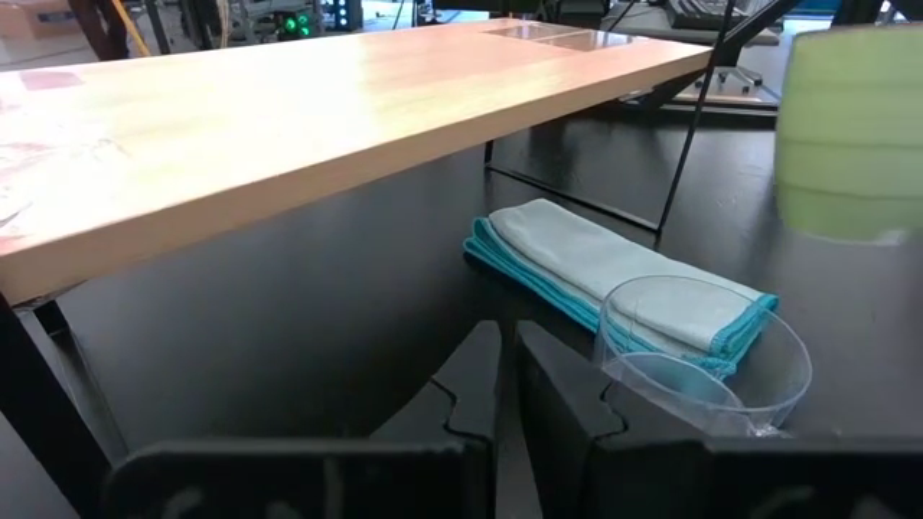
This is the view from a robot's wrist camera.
To be in line with the light-blue cloth at (563, 254), the fingertips should slide 61 mm right.
The fingertips would draw level with the light-blue cloth at (563, 254) after a forward move of 229 mm.
